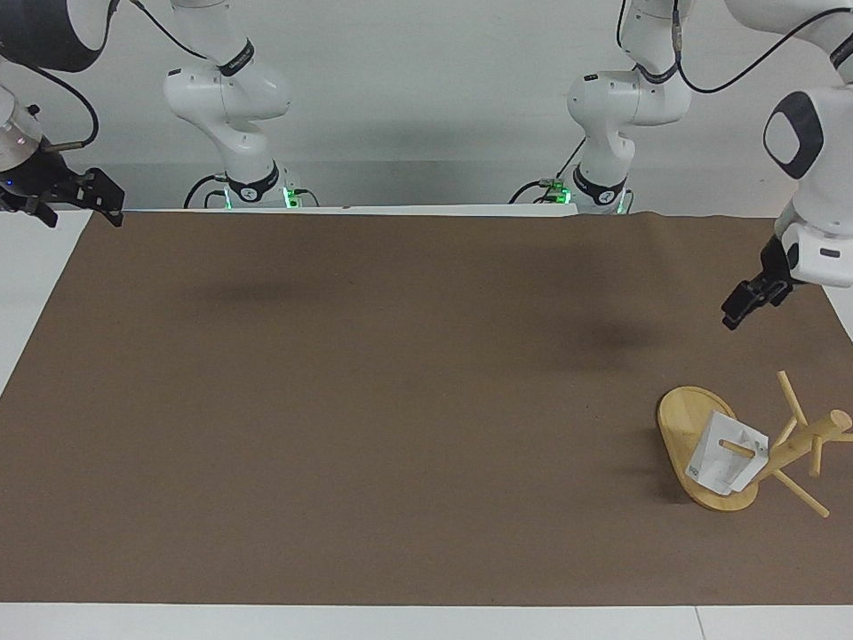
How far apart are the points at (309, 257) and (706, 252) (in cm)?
86.3
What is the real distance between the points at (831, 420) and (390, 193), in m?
1.583
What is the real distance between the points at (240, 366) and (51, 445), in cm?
32.3
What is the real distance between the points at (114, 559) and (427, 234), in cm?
82.5
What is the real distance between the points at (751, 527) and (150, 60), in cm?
181.0
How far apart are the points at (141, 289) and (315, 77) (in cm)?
87.0
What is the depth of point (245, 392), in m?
0.976
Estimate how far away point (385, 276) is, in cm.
113.9
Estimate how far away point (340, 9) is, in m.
1.468
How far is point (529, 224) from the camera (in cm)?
124.0
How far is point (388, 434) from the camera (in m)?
0.934
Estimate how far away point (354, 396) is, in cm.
97.6
